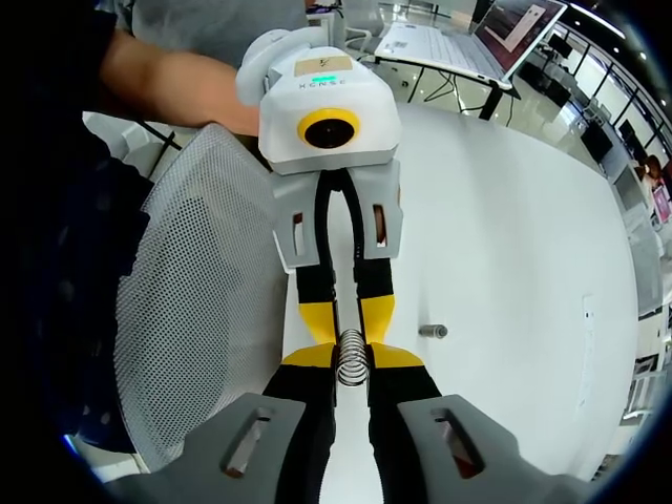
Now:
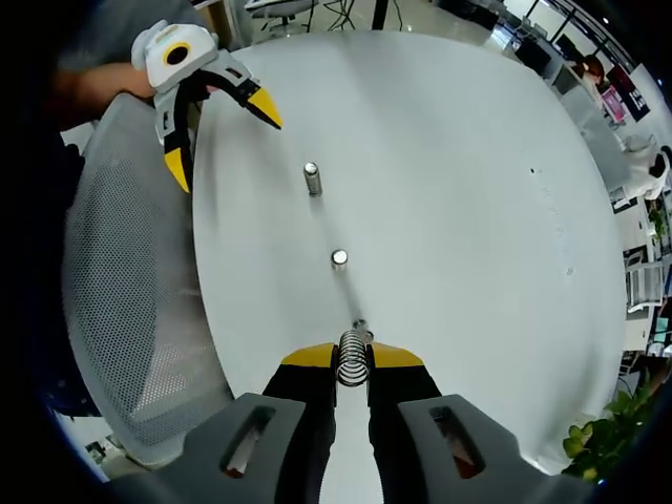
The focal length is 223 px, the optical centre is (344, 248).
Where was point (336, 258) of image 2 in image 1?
hidden
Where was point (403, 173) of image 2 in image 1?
[496, 322]
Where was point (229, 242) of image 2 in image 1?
hidden
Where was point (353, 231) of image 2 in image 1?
[444, 372]
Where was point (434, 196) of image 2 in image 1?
[511, 346]
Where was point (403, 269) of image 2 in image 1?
hidden
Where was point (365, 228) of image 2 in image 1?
[454, 371]
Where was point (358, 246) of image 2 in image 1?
[443, 385]
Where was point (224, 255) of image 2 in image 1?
hidden
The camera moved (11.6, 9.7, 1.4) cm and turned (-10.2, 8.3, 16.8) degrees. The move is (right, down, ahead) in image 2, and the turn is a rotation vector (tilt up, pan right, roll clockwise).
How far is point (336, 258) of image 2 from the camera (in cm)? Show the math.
Match in image 1: hidden, so can't triangulate
Estimated depth ≈ 19.8 cm
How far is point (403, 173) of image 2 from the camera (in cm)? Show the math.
Match in image 1: (496, 322)
Lens distortion: too large to triangulate
Estimated depth ≈ 28.0 cm
